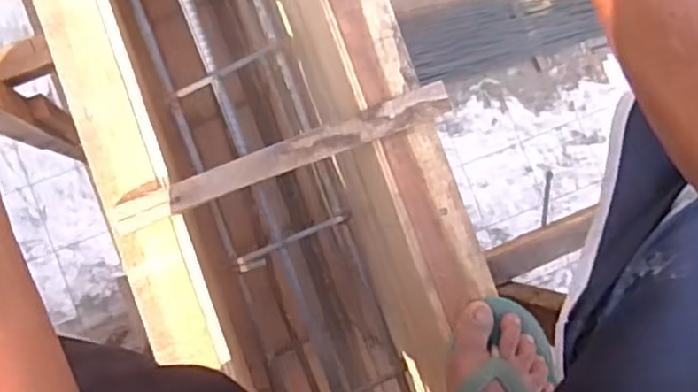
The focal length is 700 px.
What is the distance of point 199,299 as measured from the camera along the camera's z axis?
0.671 metres

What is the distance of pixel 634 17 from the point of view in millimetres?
293

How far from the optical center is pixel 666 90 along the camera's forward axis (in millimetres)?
300

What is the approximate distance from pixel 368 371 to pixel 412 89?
0.501 meters

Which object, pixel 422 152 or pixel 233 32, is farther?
pixel 233 32

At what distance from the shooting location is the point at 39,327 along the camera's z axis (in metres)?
0.285

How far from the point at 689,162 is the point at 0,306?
0.292 metres

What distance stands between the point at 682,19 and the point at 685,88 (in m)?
0.030

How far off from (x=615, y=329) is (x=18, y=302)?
0.357m

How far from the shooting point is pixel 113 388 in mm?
370

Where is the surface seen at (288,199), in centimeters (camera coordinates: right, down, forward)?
(-9.2, 0.5, 104.2)

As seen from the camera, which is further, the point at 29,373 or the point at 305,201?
the point at 305,201

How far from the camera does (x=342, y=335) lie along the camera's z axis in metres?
1.050

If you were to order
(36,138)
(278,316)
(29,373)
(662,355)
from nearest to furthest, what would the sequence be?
1. (29,373)
2. (662,355)
3. (278,316)
4. (36,138)

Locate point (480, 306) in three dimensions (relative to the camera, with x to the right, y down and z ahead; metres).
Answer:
(0.124, 0.105, 0.687)

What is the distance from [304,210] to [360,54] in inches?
15.65

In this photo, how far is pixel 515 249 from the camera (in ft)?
3.771

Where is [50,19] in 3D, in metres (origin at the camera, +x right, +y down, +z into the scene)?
(-0.289, -0.171, 0.644)

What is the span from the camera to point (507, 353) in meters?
0.687

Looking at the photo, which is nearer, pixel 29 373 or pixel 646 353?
pixel 29 373

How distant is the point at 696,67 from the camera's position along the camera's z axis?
0.285 metres

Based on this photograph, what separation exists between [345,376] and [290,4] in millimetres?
549

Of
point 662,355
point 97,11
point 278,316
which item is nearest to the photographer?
point 662,355
